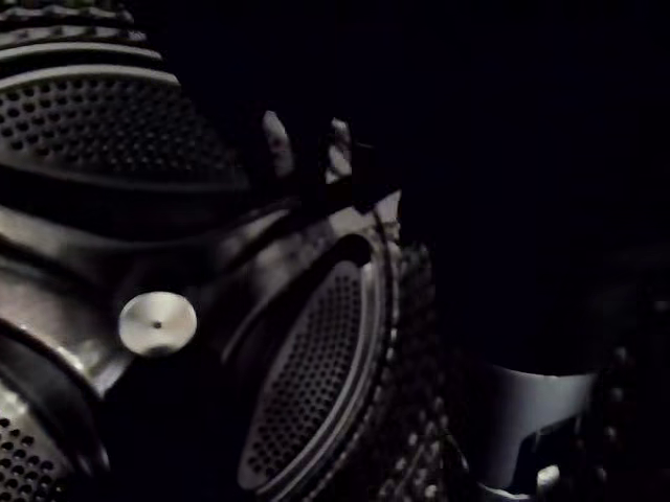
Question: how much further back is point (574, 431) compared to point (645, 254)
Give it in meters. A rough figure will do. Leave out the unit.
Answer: 0.04

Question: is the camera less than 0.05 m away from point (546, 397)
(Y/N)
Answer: N

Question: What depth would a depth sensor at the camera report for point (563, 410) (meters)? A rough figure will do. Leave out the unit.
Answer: 0.09

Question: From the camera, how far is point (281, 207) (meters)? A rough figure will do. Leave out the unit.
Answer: 0.20

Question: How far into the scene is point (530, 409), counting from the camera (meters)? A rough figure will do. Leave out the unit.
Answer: 0.09

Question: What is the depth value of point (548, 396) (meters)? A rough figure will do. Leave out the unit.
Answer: 0.09

